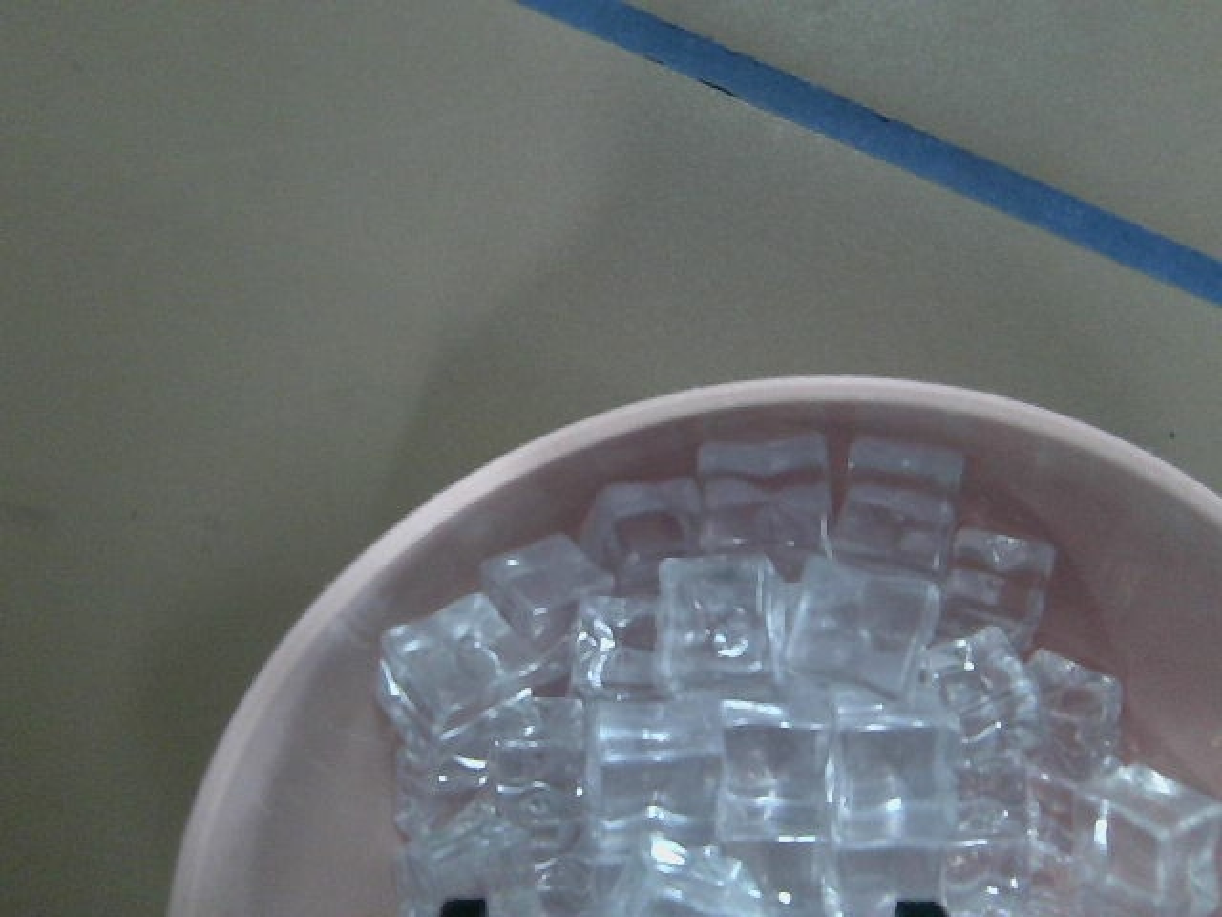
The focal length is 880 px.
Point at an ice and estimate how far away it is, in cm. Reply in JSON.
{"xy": [863, 625], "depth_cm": 16.5}
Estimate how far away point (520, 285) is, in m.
0.222
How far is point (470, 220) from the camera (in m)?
0.221
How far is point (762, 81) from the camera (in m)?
0.216
